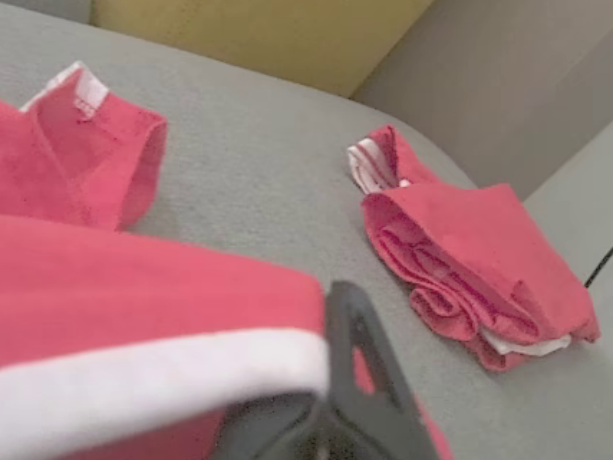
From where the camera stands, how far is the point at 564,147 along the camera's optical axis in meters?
0.900

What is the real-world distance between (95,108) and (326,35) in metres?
0.458

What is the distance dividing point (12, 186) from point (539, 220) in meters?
0.867

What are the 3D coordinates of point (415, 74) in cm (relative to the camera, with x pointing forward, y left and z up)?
(80.8, -12.6, 17.9)

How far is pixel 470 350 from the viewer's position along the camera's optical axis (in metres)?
0.411

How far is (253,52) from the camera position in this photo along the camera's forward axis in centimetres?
66.4

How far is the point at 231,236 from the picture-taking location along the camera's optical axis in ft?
1.092

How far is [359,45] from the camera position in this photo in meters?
0.743

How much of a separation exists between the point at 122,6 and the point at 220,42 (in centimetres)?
9.2

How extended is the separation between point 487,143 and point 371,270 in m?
0.415

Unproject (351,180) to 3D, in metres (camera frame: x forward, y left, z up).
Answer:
(0.470, -0.030, 0.033)

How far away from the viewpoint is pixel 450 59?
781mm

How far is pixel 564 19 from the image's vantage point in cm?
70.4

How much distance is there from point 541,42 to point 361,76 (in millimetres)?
198

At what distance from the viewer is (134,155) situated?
262 mm

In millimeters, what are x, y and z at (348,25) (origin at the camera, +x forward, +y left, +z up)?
(703, -42, 204)

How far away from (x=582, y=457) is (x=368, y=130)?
0.300 meters

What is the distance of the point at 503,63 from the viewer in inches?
29.36
